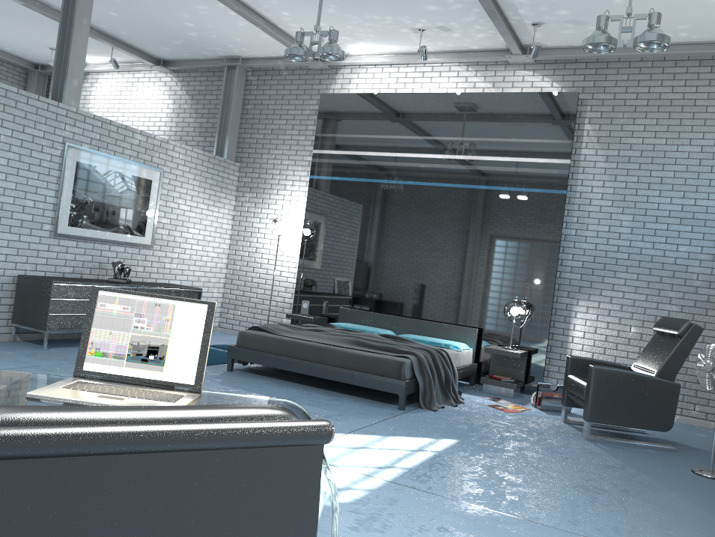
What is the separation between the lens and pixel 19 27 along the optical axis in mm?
9475

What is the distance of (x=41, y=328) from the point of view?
645cm

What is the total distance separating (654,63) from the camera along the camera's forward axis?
736 cm

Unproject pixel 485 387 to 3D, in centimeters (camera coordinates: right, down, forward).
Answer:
(141, 131, 735)

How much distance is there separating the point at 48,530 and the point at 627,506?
389 centimetres

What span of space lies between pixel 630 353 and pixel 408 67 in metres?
4.46

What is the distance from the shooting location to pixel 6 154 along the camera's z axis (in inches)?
254

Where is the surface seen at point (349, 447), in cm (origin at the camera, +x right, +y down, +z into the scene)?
(-5, 117, 436)

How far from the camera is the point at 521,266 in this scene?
7725 millimetres

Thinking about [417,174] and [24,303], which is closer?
[24,303]

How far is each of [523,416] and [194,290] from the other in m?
4.29

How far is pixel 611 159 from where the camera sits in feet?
24.6

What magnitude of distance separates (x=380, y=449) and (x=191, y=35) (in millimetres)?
6658

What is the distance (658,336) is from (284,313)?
4.94m

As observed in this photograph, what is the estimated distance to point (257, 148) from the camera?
31.6 ft

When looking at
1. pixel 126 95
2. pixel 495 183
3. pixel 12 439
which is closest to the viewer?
pixel 12 439

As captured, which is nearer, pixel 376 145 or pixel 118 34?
pixel 376 145

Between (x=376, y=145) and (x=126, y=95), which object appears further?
(x=126, y=95)

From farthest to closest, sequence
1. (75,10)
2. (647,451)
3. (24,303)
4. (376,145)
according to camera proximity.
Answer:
1. (376,145)
2. (75,10)
3. (24,303)
4. (647,451)

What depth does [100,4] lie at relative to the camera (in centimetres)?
813

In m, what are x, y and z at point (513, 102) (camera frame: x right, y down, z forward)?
(1.85, -1.98, 7.88)

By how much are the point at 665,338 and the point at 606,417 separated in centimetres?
98

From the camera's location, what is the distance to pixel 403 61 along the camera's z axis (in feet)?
27.8
